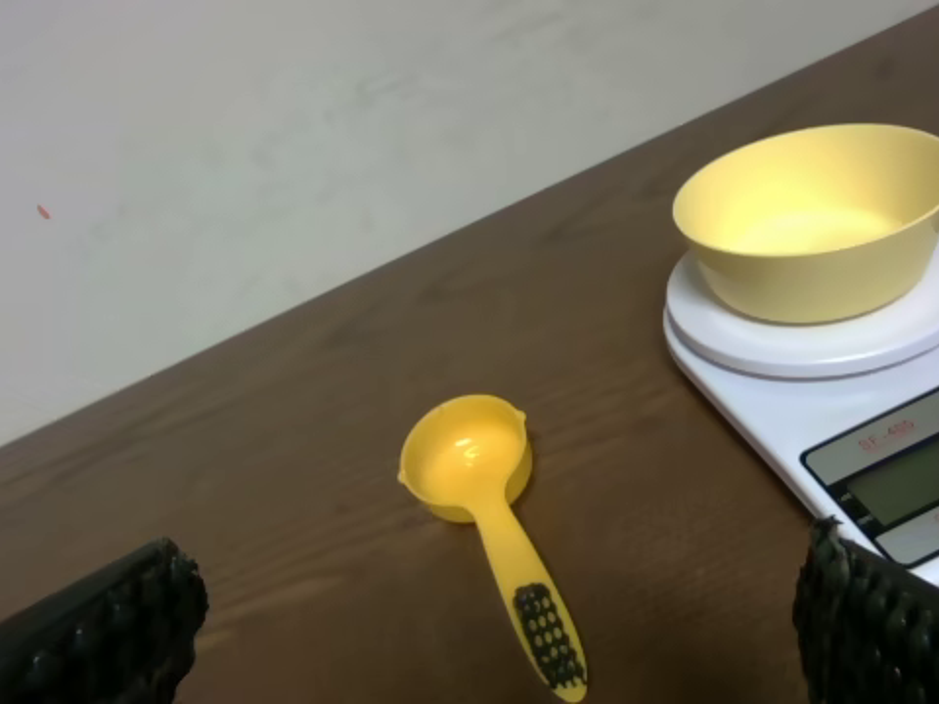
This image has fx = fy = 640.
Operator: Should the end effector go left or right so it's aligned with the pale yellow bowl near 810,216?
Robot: right
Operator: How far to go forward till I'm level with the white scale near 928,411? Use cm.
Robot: 14.0 cm
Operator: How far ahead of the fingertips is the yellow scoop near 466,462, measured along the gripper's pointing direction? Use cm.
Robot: 19.2 cm
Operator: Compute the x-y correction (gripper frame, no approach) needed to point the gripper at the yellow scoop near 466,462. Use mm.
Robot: left: 17 mm; down: 118 mm
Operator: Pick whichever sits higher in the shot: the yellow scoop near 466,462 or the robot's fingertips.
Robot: the yellow scoop near 466,462
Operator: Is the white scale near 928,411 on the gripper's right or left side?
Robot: right
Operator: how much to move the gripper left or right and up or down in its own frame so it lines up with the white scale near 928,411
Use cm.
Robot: right: 16.6 cm; down: 5.6 cm
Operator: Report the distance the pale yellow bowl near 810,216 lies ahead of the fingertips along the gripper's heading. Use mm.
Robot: 248 mm
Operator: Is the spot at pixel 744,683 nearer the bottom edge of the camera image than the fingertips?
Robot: yes
